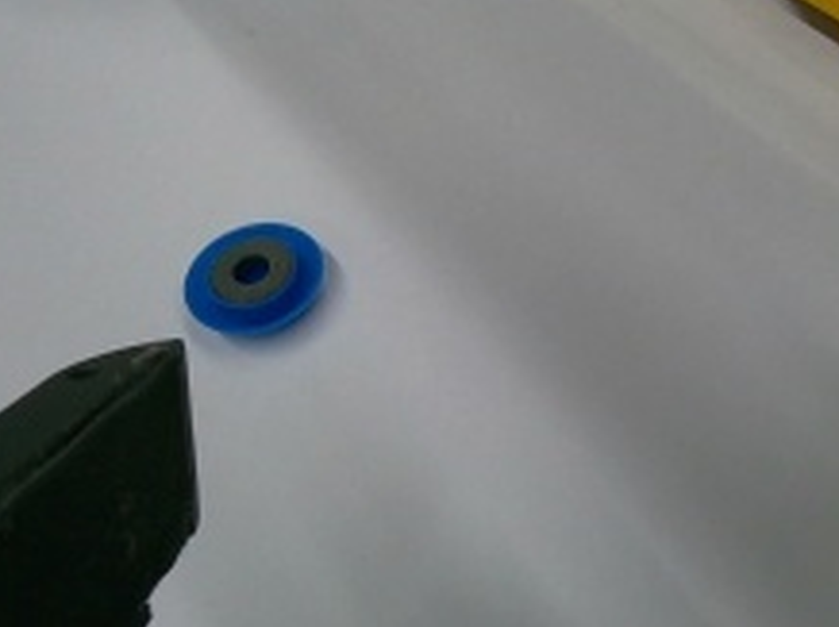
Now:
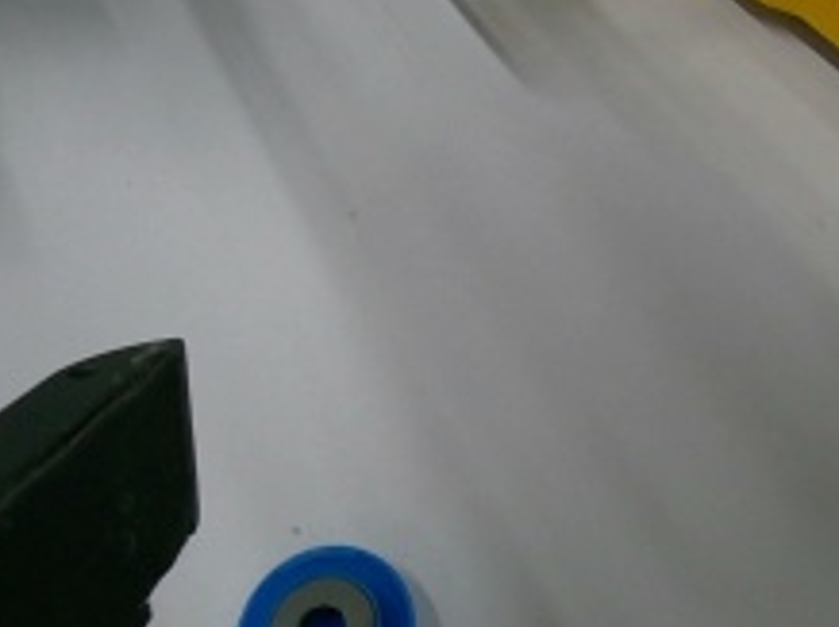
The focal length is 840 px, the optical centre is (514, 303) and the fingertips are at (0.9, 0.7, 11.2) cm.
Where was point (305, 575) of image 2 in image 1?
[242, 238]
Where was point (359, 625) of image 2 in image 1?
[280, 265]
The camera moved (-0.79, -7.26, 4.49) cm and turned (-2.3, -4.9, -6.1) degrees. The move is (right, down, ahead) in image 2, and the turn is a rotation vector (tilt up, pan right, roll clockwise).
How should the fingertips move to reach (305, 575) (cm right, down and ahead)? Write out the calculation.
Same point in image 1: (242, 238)
Lens distortion: small
With the camera's turn undone = (242, 238) rotated by (2.3, 4.9, 6.1) degrees = (328, 182)
Disparity in y = 182 − 575 = -393 px
Pixels from centre = 182 − 303 = -121 px
Depth = (focal length × move down − pixels from centre × move ahead) / disparity = (840 × (-7.26) − (-121) × 4.49) / (-393) = (-6098.4 − (-543.29)) / (-393) = -5555.11 / (-393) = 14.1 cm
Right of the camera = (x − centre x) × depth / focal length = (305 − 514) × 14.1 / 840 = -3.5 cm
Down from the camera = (y − centre y) × depth / focal length = (575 − 303) × 14.1 / 840 = 4.6 cm
From the fingertips = (right, down, depth) − fingertips = (-3.5, 4.6, 14.1) − (0.9, 0.7, 11.2) = (-4.4, 3.9, 2.9) cm
Between the fingers? no
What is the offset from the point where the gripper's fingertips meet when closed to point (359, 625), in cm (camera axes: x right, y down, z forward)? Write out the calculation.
Same point in image 1: (280, 265)
Lens distortion: small
With the camera's turn undone = (280, 265) rotated by (2.3, 4.9, 6.1) degrees = (362, 212)
Disparity in y = 212 − 625 = -413 px
Pixels from centre = 212 − 303 = -91 px
Depth = (focal length × move down − pixels from centre × move ahead) / disparity = (840 × (-7.26) − (-91) × 4.49) / (-413) = (-6098.4 − (-408.59)) / (-413) = -5689.81 / (-413) = 13.8 cm
Right of the camera = (x − centre x) × depth / focal length = (359 − 514) × 13.8 / 840 = -2.5 cm
Down from the camera = (y − centre y) × depth / focal length = (625 − 303) × 13.8 / 840 = 5.3 cm
From the fingertips = (right, down, depth) − fingertips = (-2.5, 5.3, 13.8) − (0.9, 0.7, 11.2) = (-3.4, 4.6, 2.6) cm
Between the fingers? no
